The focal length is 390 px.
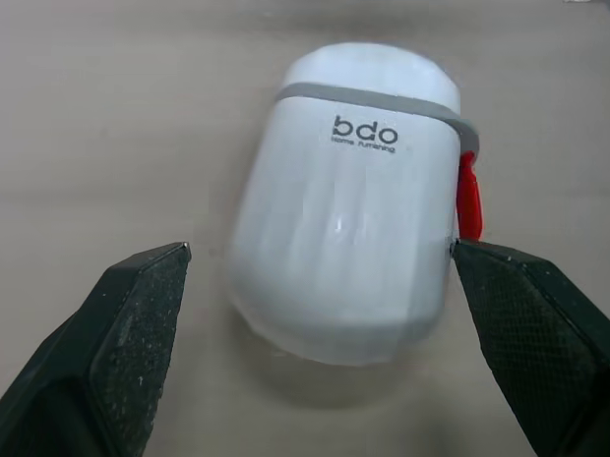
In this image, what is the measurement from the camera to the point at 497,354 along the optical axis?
8.2 centimetres

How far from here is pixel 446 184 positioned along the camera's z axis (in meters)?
0.113

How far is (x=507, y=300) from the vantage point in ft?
0.251

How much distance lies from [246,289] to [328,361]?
0.028 metres

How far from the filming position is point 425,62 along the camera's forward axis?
0.445 feet

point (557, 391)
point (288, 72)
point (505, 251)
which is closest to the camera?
point (557, 391)

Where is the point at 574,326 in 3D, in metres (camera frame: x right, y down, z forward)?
(0.043, 0.016, 0.061)

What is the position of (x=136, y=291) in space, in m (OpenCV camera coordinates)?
(-0.030, 0.011, 0.069)

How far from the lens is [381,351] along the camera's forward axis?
0.312 ft

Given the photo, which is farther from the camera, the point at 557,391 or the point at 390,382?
the point at 390,382

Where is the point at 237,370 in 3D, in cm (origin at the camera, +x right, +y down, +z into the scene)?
(-1.9, 4.0, 10.8)

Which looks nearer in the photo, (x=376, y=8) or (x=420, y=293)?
(x=420, y=293)

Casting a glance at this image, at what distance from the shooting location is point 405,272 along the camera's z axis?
0.097m

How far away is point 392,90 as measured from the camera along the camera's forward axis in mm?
124

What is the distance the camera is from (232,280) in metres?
0.101

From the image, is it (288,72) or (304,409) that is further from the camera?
(288,72)

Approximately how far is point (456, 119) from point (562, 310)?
0.077 metres

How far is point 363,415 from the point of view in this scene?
0.336 ft

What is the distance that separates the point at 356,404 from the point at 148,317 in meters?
0.062

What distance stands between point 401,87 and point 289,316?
3.22 inches

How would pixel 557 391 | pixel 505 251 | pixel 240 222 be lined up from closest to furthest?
1. pixel 557 391
2. pixel 505 251
3. pixel 240 222

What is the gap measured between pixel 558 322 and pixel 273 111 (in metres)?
0.100

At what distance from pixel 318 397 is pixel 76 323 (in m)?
0.069
